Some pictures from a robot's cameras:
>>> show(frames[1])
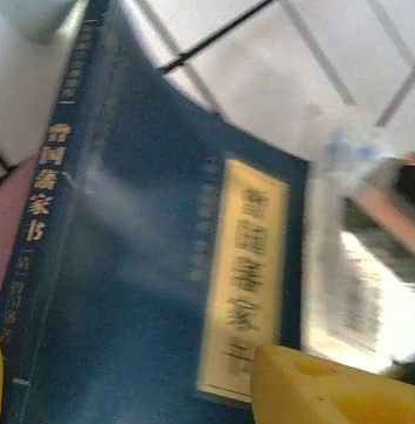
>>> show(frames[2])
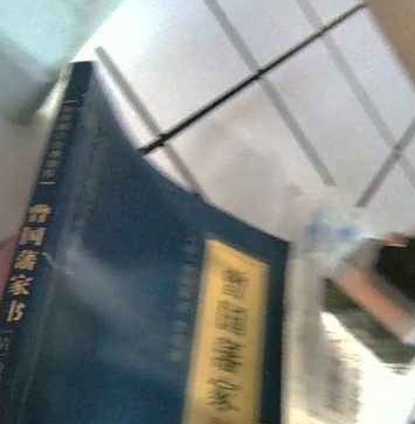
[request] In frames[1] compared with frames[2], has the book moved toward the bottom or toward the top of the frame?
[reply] Toward the top
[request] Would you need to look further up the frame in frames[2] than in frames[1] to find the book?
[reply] No
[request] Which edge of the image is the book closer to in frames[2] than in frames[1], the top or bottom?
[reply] Bottom
